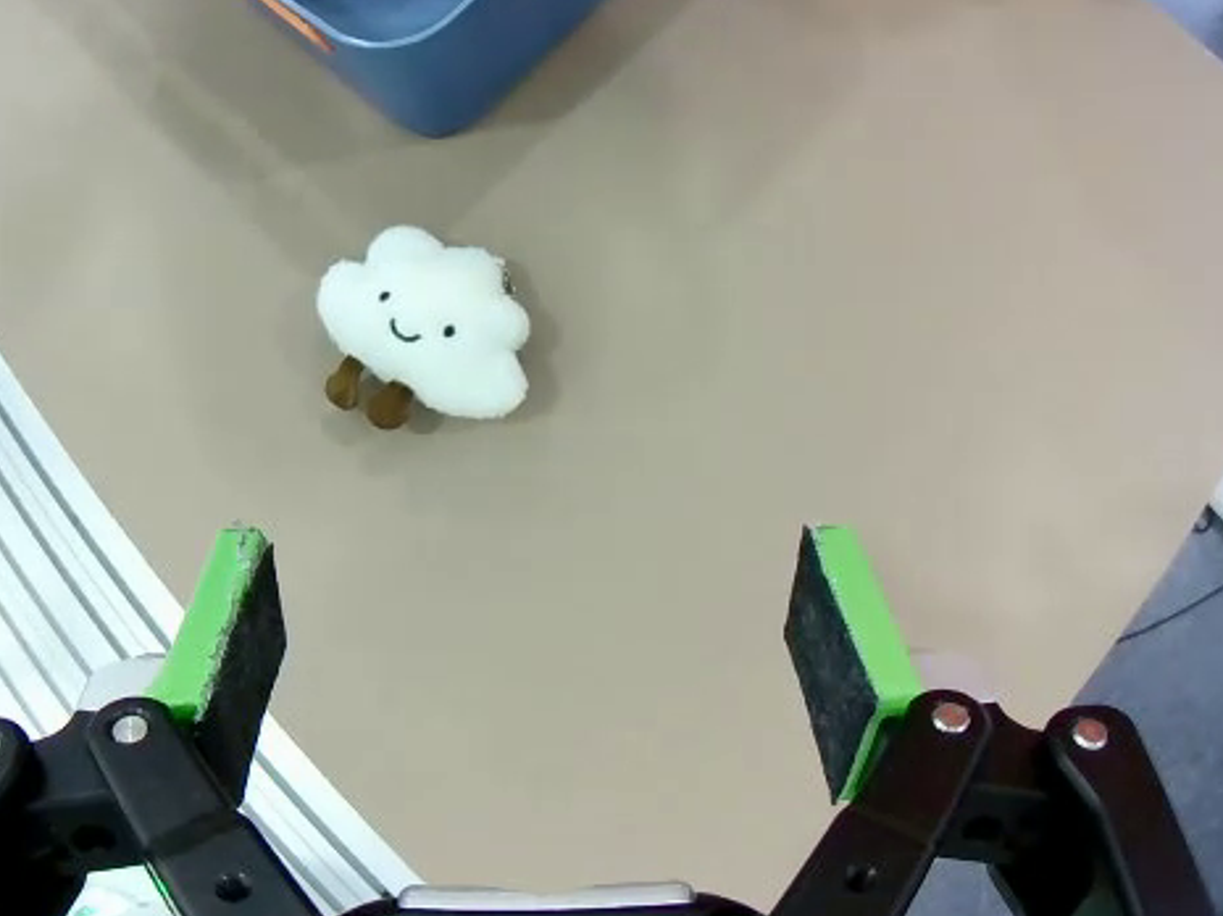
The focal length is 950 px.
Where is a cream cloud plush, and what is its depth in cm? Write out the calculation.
Position in the image: (424, 332)
Endpoints: (320, 285), (520, 349)
Size in the image = √((520 − 320)² + (349 − 285)²) = 210 px
True size ≈ 9.6 cm
Distance = focal length × true size / size in the image = 950 × 9.6 / 210 = 43.4 cm
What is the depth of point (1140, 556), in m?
0.357
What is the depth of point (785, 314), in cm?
41.9
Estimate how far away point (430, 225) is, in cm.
46.0
